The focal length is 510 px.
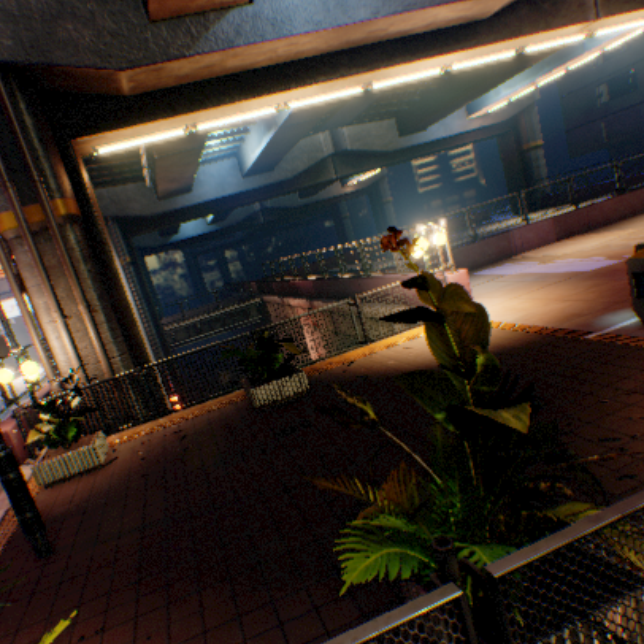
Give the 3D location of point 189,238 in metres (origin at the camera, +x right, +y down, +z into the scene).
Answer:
(-15.26, -9.30, 58.08)

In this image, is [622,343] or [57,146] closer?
[622,343]

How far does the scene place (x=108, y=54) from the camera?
397 inches

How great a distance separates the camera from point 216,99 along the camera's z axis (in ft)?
39.8

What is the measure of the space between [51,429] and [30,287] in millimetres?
3470

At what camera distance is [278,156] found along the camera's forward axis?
2912cm

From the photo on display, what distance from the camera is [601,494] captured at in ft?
9.74

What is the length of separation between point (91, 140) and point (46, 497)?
26.0 ft

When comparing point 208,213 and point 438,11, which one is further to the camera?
point 208,213

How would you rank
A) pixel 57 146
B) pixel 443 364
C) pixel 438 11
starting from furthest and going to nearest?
pixel 438 11
pixel 57 146
pixel 443 364

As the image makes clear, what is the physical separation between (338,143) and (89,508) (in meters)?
31.4

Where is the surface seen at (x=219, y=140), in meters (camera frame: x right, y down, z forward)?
(-5.39, -9.33, 26.86)

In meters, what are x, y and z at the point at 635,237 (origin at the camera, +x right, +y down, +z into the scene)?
(9.56, -2.53, 16.24)

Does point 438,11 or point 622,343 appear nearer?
point 622,343

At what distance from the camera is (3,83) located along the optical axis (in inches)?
386

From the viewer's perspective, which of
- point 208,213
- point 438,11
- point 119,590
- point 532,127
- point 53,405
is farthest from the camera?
point 532,127

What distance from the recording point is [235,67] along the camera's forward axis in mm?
11787

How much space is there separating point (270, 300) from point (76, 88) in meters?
22.5

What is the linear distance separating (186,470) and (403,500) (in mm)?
4884

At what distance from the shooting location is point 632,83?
4324cm

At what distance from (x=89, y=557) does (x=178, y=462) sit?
2317mm

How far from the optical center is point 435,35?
1368cm

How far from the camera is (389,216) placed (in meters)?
64.7
